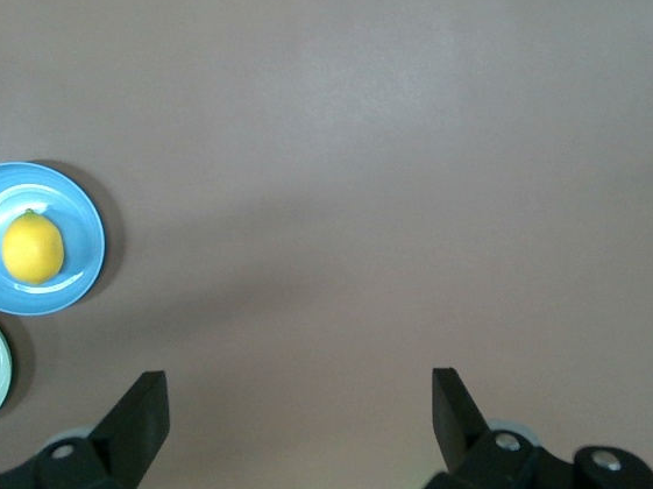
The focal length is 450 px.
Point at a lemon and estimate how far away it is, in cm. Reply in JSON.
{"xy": [32, 241], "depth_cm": 53.0}
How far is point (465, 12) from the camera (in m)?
0.574
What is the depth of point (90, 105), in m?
0.567
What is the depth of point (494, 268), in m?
0.625
